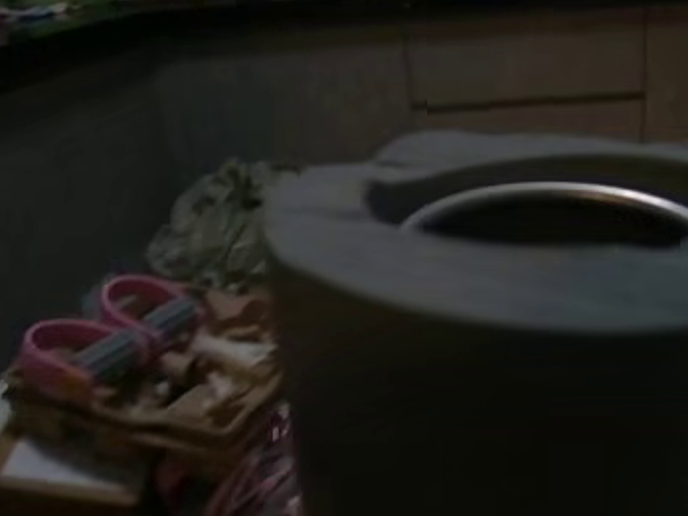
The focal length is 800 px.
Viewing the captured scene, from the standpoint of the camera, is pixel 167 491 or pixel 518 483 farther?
pixel 167 491

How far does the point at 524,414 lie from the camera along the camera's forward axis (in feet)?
0.19

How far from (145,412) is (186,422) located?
0.06m

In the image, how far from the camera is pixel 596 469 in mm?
58

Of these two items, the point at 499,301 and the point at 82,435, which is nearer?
the point at 499,301

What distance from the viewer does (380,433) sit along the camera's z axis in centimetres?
6.4

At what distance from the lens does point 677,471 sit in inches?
2.28

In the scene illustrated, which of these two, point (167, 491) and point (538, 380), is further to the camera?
point (167, 491)

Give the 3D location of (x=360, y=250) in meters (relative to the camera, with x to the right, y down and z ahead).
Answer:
(0.001, -0.001, 0.067)

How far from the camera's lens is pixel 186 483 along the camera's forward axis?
900mm

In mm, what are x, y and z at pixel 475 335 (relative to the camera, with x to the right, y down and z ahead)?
(9, 6, 57)

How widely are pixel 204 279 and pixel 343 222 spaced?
130.6 centimetres

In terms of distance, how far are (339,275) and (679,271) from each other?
0.087 ft

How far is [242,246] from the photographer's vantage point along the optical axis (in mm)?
1387

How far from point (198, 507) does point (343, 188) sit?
0.87 meters

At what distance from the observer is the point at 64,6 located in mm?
1779

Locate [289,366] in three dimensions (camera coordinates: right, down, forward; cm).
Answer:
(-0.5, 1.0, 7.1)

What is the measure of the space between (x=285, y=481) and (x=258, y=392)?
10.3cm

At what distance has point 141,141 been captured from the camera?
1549 millimetres

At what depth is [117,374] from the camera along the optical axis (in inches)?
36.08

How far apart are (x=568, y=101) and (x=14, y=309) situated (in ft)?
3.34
